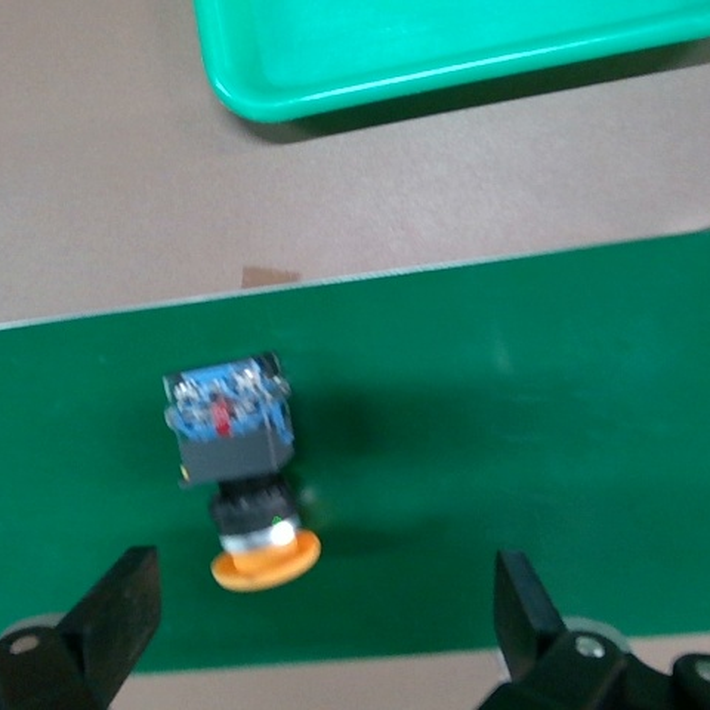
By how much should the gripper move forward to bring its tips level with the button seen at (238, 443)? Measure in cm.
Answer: 2.3 cm
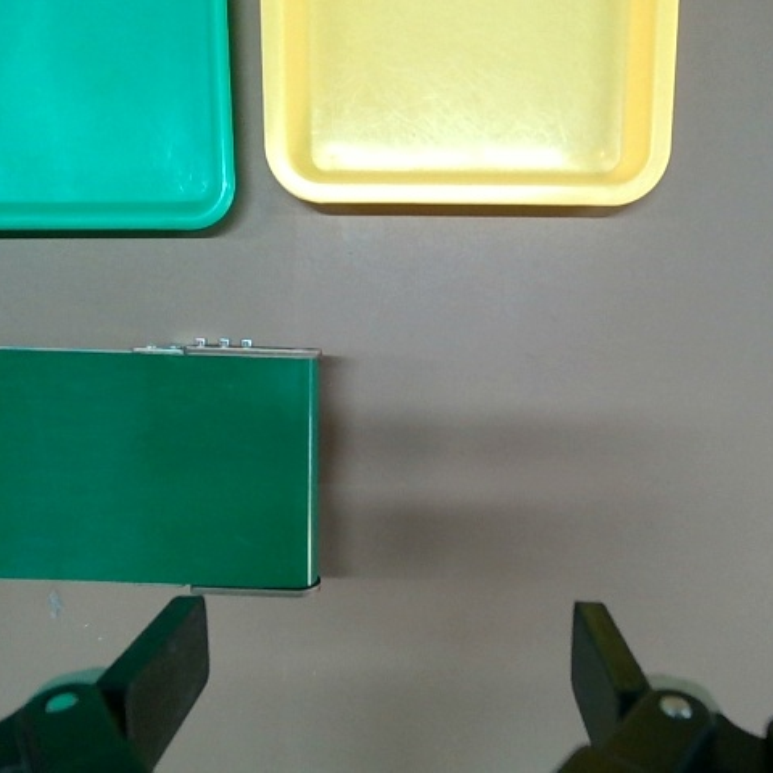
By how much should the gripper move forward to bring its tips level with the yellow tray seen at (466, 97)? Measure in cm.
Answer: 28.8 cm
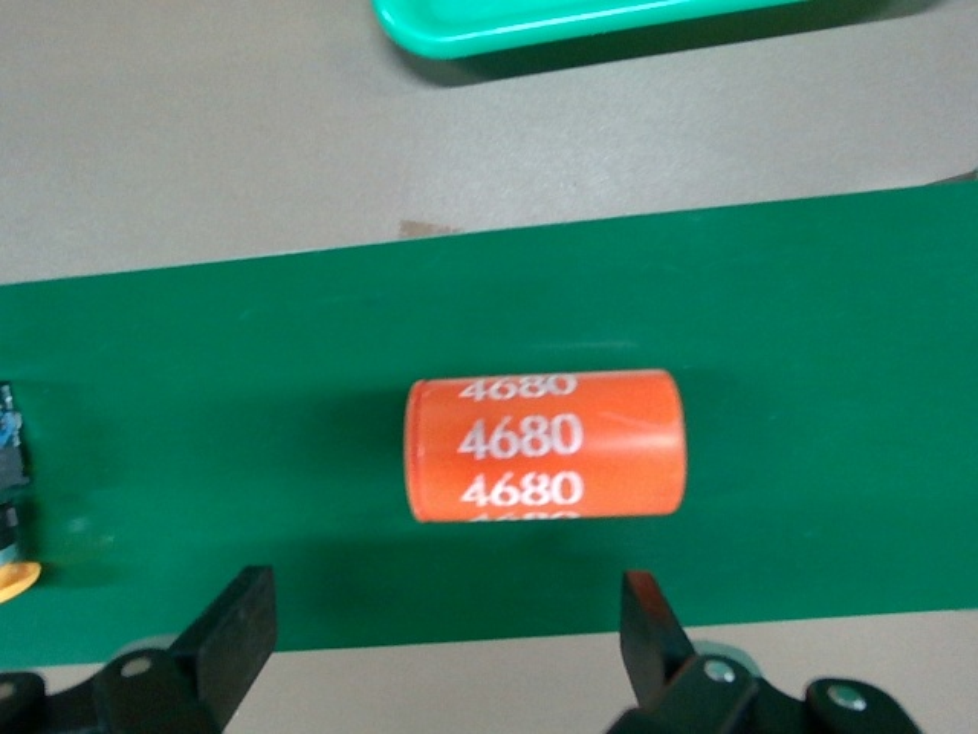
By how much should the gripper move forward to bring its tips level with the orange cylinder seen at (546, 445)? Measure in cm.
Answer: 0.6 cm
